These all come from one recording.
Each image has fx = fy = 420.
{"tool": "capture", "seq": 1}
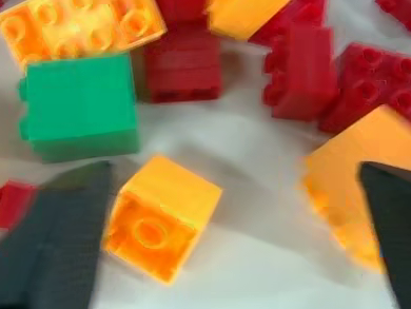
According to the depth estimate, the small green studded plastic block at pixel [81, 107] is 0.138 metres from the camera.
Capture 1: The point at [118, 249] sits 0.139 metres from the camera.
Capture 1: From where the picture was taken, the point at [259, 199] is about 0.162 metres away.
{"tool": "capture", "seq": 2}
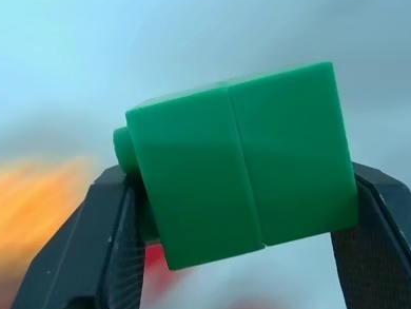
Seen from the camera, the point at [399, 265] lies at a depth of 0.064 metres.
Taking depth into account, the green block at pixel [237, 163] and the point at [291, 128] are 0.012 metres apart.
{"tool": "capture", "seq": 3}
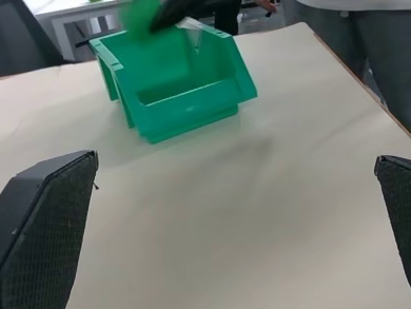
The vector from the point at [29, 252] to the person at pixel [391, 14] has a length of 0.853 metres.
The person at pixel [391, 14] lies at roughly 0.773 metres from the camera.
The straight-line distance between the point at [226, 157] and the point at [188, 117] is 0.057 metres.
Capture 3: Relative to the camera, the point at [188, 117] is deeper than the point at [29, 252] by 0.337 metres.
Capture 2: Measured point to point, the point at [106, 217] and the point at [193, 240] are 0.019 metres apart.
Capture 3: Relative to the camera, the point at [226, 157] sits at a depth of 0.381 metres.
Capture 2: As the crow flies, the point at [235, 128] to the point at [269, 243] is 0.024 metres.
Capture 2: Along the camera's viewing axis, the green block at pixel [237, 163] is 0.079 metres out.
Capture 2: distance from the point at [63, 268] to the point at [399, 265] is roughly 0.052 metres
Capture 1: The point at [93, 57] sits 0.144 metres from the camera.
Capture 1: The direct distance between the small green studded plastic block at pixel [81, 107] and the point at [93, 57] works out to 0.019 metres.
